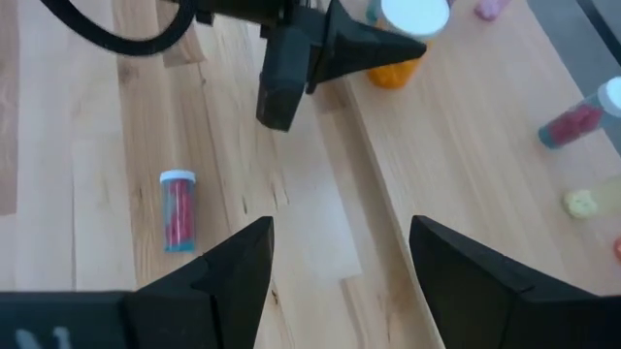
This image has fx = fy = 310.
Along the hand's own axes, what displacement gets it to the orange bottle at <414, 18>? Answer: right 0.054 m / up 0.080 m / forward 0.127 m
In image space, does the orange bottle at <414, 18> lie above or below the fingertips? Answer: above
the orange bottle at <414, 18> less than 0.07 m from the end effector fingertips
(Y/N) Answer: N
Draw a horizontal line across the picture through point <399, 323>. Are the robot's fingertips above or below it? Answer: above
